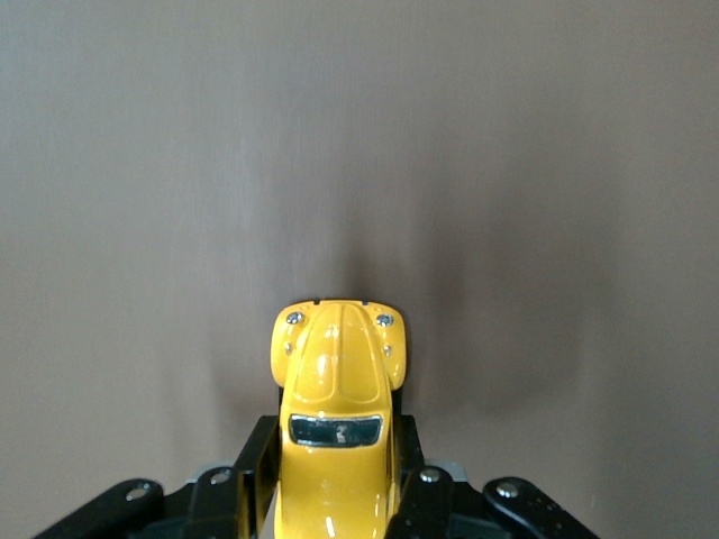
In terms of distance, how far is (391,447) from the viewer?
0.145 meters

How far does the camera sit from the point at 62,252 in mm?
164

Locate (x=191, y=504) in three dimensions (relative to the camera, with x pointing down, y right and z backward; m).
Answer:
(0.055, -0.041, -0.104)

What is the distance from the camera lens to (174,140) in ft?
0.525

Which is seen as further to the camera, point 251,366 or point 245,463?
point 251,366

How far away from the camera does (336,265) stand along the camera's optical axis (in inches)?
6.42

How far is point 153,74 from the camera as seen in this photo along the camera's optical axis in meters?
0.158

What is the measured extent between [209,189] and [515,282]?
0.119 meters

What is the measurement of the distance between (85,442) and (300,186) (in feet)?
0.433

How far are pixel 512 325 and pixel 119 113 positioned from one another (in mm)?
166

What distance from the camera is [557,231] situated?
0.162m

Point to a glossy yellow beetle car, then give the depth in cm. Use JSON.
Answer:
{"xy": [337, 432], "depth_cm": 13.8}

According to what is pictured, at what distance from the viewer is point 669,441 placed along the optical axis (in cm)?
16.8

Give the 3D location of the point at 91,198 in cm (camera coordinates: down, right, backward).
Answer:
(-2.9, -10.2, -16.2)

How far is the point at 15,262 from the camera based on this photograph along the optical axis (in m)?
0.165

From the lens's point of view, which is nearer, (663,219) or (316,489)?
(316,489)

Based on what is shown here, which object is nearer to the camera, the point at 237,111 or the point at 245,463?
the point at 245,463

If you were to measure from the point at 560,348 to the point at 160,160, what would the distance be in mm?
166
